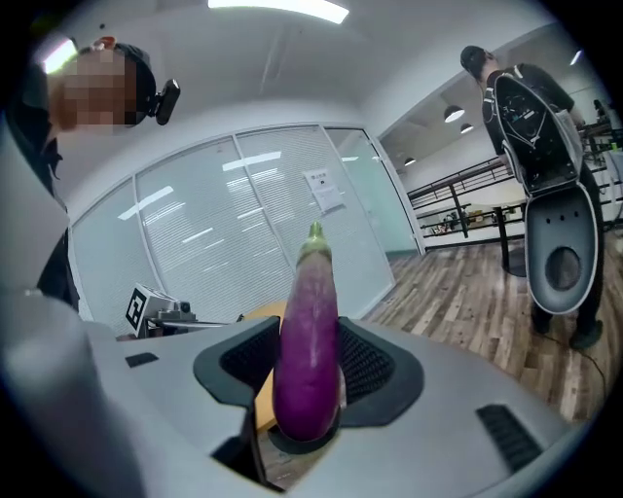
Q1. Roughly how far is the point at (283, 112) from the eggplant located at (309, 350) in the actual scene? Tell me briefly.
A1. Best guess: 7.6 feet.

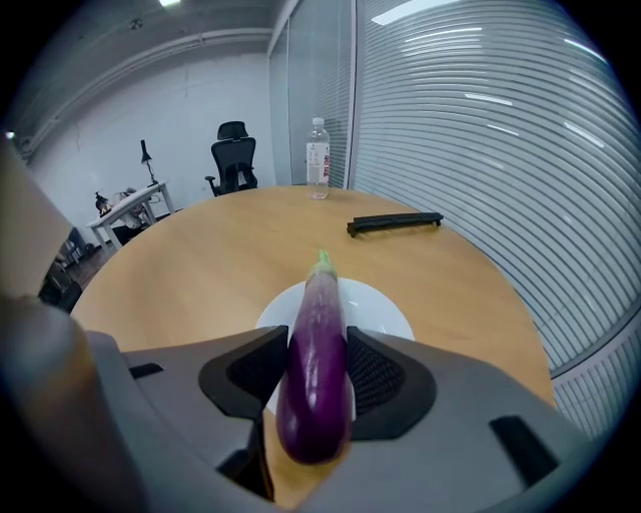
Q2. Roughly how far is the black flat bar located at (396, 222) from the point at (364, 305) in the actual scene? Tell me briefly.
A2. Best guess: 0.7 feet.

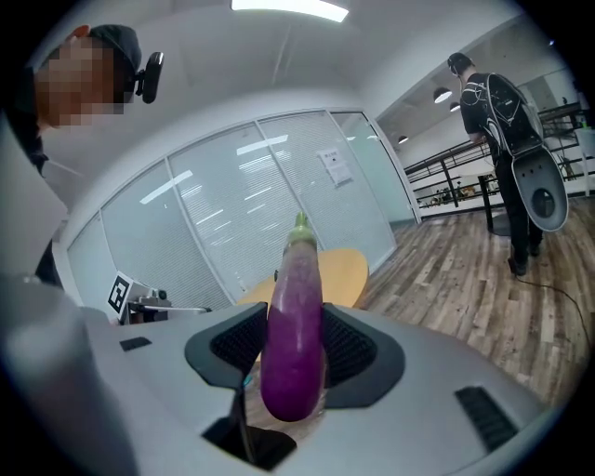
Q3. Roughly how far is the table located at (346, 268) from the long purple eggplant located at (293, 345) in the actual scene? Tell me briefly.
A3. Best guess: 2.3 feet.

